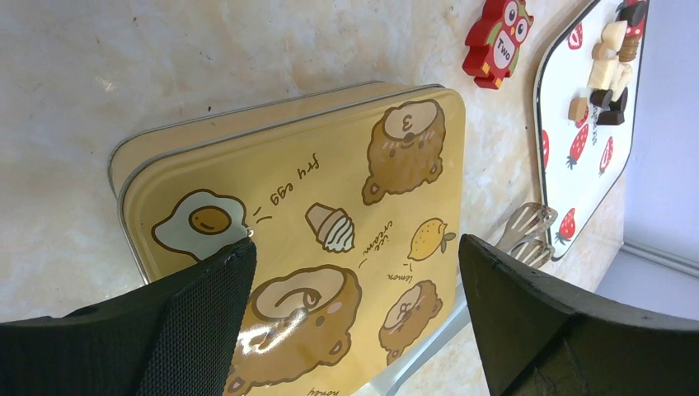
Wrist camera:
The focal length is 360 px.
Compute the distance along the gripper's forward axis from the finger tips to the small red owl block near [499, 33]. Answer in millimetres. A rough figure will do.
197 mm
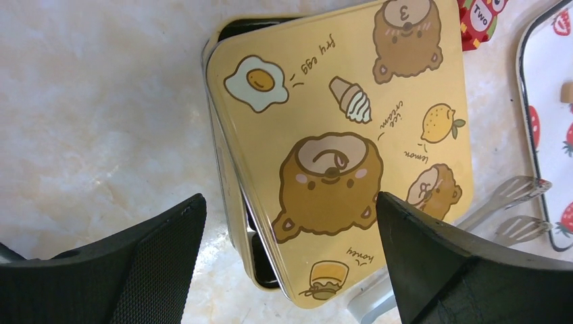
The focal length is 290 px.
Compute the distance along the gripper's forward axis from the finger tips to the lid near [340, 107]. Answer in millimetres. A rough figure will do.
63 mm
